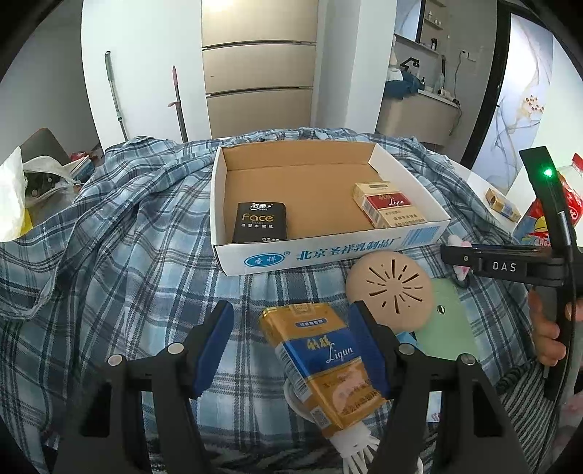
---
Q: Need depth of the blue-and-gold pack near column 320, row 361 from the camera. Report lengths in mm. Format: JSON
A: {"result_mm": 111}
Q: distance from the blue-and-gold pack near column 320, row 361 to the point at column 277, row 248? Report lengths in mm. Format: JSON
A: {"result_mm": 89}
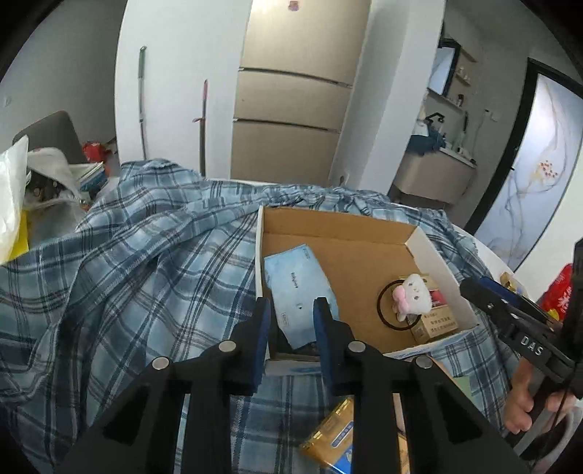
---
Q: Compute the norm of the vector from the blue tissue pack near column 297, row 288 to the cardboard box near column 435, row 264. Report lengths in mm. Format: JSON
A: {"result_mm": 219}
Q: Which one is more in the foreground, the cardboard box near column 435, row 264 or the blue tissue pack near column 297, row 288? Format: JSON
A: {"result": "blue tissue pack"}
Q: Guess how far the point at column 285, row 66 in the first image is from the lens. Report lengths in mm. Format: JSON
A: {"result_mm": 799}
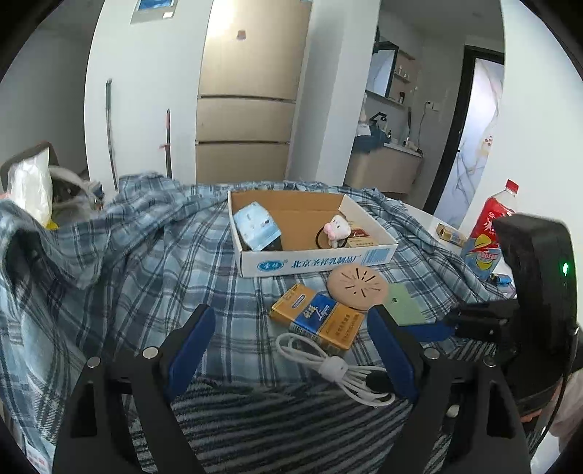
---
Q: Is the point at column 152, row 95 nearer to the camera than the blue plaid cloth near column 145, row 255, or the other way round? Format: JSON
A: {"result": "blue plaid cloth near column 145, row 255"}
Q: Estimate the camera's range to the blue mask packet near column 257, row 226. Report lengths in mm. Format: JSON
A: {"result_mm": 270}
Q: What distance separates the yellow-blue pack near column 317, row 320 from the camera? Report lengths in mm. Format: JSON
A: {"result_mm": 213}
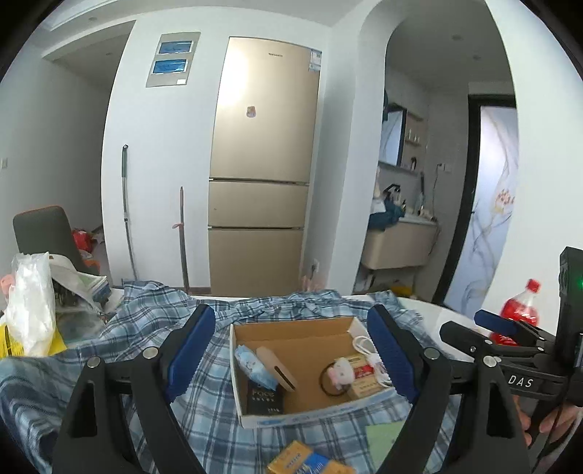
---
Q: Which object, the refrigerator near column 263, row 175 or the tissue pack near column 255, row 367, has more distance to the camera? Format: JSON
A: {"result": "refrigerator"}
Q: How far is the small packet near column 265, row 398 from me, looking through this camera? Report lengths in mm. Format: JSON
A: {"result_mm": 243}
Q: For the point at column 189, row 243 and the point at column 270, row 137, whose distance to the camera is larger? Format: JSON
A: {"result": "point at column 189, row 243"}
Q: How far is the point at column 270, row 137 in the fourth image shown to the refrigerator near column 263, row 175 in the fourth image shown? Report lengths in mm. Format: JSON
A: {"result_mm": 203}
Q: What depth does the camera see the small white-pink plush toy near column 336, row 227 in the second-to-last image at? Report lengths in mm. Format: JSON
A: {"result_mm": 328}
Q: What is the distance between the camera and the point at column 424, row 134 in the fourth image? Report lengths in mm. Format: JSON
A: {"result_mm": 1818}
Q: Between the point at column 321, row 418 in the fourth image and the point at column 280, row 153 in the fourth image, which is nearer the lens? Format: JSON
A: {"result": "point at column 321, row 418 in the fourth image"}
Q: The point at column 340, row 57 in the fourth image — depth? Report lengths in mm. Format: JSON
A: {"result_mm": 1206}
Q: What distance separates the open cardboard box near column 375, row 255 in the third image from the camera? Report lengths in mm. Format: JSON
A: {"result_mm": 318}
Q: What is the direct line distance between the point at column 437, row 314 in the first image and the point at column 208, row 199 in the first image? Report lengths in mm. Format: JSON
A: {"result_mm": 284}
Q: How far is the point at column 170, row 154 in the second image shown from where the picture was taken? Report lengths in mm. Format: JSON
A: {"result_mm": 1352}
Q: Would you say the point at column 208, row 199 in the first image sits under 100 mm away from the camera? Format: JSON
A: {"result": false}
